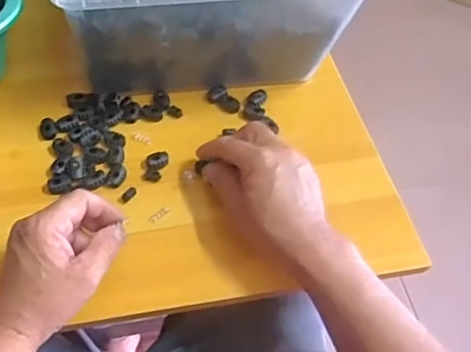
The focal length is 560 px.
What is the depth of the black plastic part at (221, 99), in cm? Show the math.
Edges: (208, 89), (239, 109)
Actual size ≈ 3.9 cm
Size in pixels = √((239 - 208)² + (109 - 89)²) = 37 px
Depth = focal length × actual size / size in pixels = 560 × 3.9 / 37 = 59.0 cm
